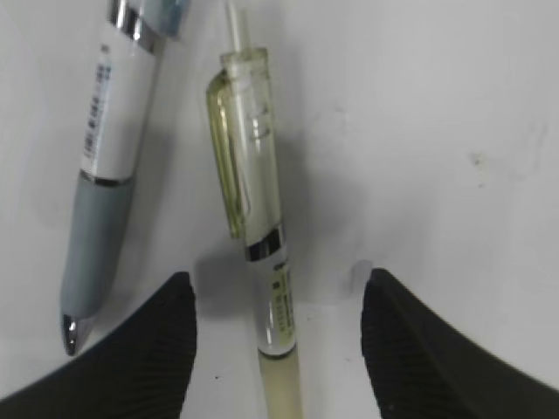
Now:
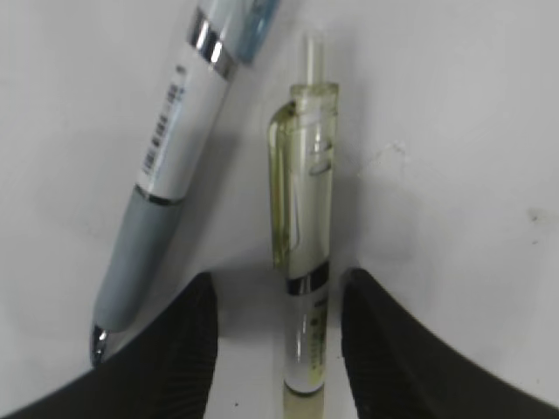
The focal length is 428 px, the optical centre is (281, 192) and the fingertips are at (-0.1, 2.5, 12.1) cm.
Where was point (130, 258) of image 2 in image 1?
[87, 244]
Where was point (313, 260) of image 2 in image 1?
[266, 224]
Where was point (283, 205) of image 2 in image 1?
[231, 176]
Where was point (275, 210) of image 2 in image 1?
[224, 182]
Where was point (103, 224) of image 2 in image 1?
[58, 215]
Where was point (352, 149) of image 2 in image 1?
[291, 114]
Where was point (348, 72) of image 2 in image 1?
[275, 37]
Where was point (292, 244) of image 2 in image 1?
[244, 211]
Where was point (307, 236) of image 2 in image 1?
[257, 202]
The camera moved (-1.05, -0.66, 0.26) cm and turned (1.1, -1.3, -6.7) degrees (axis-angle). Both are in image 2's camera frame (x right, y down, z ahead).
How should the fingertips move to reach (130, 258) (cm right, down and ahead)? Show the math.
In image 1: (87, 244)
Lens distortion: small
Corrected for the turn = (87, 244) rotated by (-1.1, 1.3, 6.7) degrees = (93, 230)
Disparity in x = 93 - 130 = -37 px
Pixels from centre = 93 - 281 = -188 px
Depth = (focal length × move right - pixels from centre × move ahead) / disparity = (428 × (-1.05) - (-188) × 0.26) / (-37) = (-449.4 - (-48.88)) / (-37) = -400.52 / (-37) = 10.8 cm
Right of the camera = (x - centre x) × depth / focal length = (130 - 281) × 10.8 / 428 = -3.8 cm
Down from the camera = (y - centre y) × depth / focal length = (258 - 192) × 10.8 / 428 = 1.7 cm
From the fingertips = (right, down, depth) - fingertips = (-3.8, 1.7, 10.8) - (-0.1, 2.5, 12.1) = (-3.7, -0.8, -1.3) cm
If I closed now, would that point be between the fingertips? maybe
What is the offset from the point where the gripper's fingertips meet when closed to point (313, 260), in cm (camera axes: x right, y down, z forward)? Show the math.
In image 1: (266, 224)
Lens distortion: small
Corrected for the turn = (266, 224) rotated by (-1.1, 1.3, 6.7) degrees = (272, 231)
Disparity in x = 272 - 313 = -41 px
Pixels from centre = 272 - 281 = -9 px
Depth = (focal length × move right - pixels from centre × move ahead) / disparity = (428 × (-1.05) - (-9) × 0.26) / (-41) = (-449.4 - (-2.34)) / (-41) = -447.06 / (-41) = 10.9 cm
Right of the camera = (x - centre x) × depth / focal length = (313 - 281) × 10.9 / 428 = 0.8 cm
Down from the camera = (y - centre y) × depth / focal length = (260 - 192) × 10.9 / 428 = 1.7 cm
From the fingertips = (right, down, depth) - fingertips = (0.8, 1.7, 10.9) - (-0.1, 2.5, 12.1) = (0.9, -0.8, -1.2) cm
If I closed now, would that point be between the fingertips? maybe
